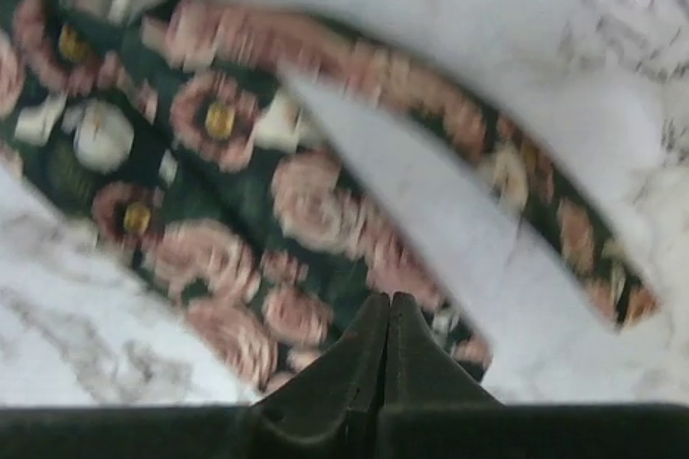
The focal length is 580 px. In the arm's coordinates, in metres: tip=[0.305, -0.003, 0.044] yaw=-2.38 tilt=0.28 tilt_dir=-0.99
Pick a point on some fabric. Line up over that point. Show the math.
Fabric: at (122, 89)
Spot straight below the gripper: (390, 240)
Error right in the image: about -0.066 m
Error up in the image: about 0.049 m
Image right, in the arm's axes = (cos(yaw), sin(yaw)) = (cos(-2.38), sin(-2.38)) = (-0.724, -0.690)
Image up, in the arm's axes = (-sin(yaw), cos(yaw)) = (0.690, -0.724)
Move = error right * image right + error up * image up = -0.066 * (-0.724, -0.690) + 0.049 * (0.690, -0.724) = (0.082, 0.010) m
Goal = tip + move = (0.305, -0.003) + (0.082, 0.010) = (0.387, 0.007) m
Distance to move = sqrt(0.082^2 + 0.010^2) = 0.083 m
Lined up to begin with (within 0.02 m)? 0.083 >= 0.02, so no
